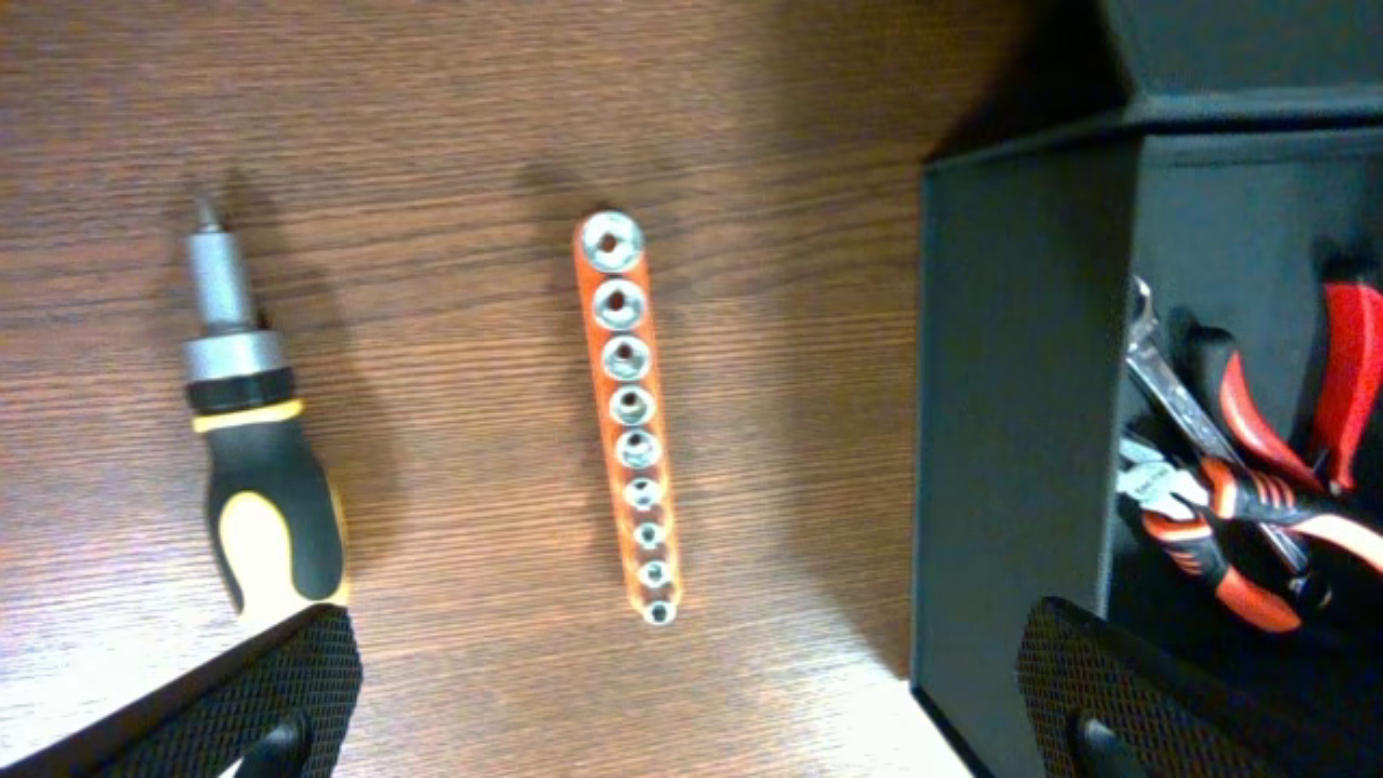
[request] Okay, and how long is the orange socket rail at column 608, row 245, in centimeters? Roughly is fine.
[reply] 12 cm
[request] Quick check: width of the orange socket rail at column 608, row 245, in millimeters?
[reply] 18 mm
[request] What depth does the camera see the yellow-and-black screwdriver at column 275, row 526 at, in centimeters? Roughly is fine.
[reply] 17 cm
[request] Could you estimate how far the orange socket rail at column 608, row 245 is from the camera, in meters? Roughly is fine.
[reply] 0.18 m
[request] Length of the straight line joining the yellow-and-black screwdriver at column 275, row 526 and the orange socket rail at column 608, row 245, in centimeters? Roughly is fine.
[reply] 11 cm
